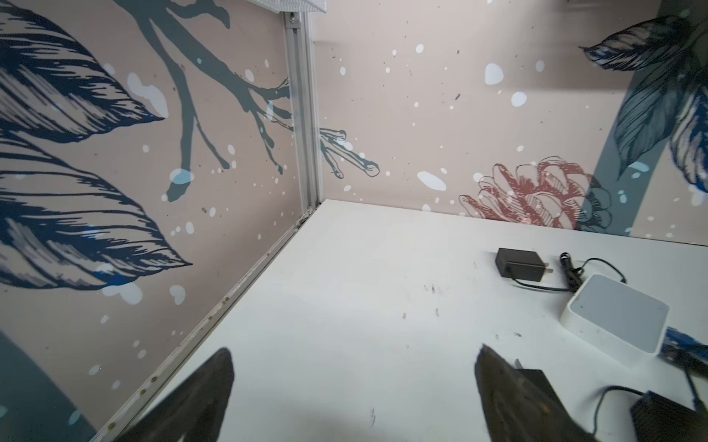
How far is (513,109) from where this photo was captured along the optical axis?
447mm

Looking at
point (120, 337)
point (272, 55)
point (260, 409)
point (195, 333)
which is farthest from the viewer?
point (272, 55)

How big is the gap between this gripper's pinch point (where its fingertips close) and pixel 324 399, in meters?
0.16

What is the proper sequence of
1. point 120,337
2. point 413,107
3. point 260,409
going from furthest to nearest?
point 413,107, point 120,337, point 260,409

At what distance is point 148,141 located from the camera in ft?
0.83

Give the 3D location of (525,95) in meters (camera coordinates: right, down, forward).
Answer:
(0.303, -0.197, 0.434)

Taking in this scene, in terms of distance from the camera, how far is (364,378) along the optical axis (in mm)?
231

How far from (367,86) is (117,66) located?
37.7 centimetres

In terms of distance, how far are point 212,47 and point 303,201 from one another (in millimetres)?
331

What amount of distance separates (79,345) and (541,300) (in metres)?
0.49

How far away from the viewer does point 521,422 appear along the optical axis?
71 millimetres

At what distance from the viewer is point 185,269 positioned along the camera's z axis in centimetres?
31.2

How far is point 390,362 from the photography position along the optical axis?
24.4 cm

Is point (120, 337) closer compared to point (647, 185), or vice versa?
point (120, 337)

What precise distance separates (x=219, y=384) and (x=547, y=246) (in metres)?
0.49

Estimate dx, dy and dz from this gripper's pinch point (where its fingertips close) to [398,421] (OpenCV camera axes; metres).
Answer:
(0.038, 0.106, 0.108)

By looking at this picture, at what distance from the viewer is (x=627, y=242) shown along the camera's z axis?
16.44 inches

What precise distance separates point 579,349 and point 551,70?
399 mm

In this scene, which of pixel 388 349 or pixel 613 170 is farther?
pixel 613 170

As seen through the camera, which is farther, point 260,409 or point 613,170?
point 613,170

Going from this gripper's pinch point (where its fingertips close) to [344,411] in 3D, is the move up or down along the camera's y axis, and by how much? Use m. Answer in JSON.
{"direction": "down", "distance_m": 0.103}

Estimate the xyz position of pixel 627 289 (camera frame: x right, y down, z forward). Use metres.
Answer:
(0.328, 0.082, 0.296)

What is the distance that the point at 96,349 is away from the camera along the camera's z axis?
0.23m

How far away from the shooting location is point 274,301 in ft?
1.02

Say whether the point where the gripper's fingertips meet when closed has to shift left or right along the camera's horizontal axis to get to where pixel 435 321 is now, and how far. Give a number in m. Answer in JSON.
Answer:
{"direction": "right", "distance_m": 0.096}

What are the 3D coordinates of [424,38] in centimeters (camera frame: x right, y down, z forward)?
(12.8, -29.1, 43.7)

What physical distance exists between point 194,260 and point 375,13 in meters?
0.47
